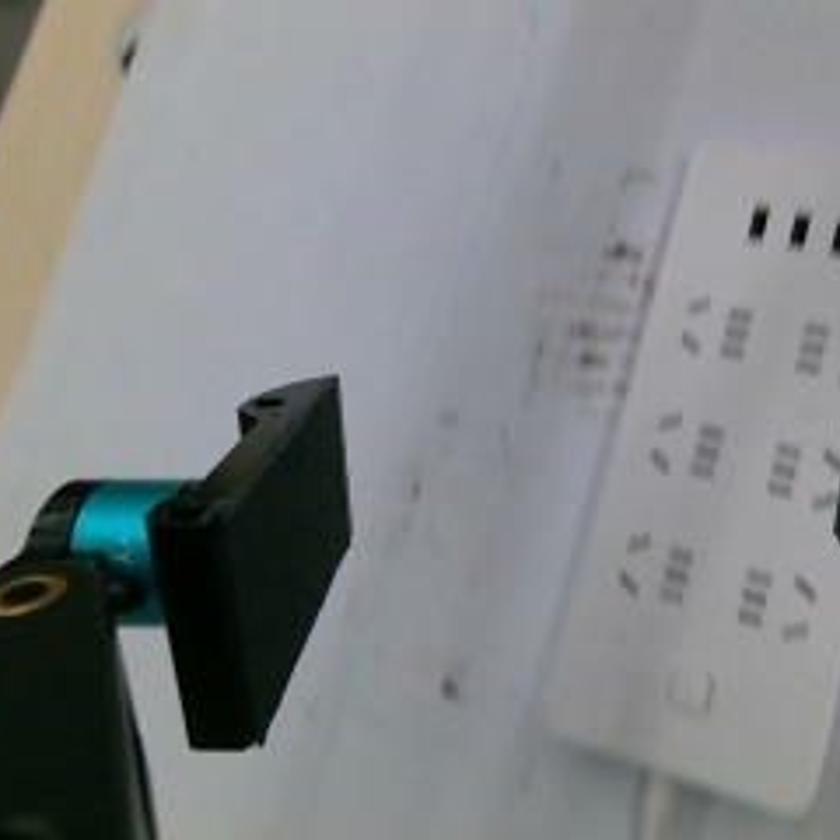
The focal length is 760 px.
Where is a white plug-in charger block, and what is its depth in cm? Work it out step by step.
Location: (705, 635)
Endpoints: (675, 780), (807, 160)
Apparent span = √((807 - 675)² + (780 - 160)²) = 634 px
True span ≈ 21.3 cm
Depth = focal length × true span / apparent span = 760 × 21.3 / 634 = 25.5 cm
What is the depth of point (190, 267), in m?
0.348
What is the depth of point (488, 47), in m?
0.339
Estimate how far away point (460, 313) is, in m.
0.317
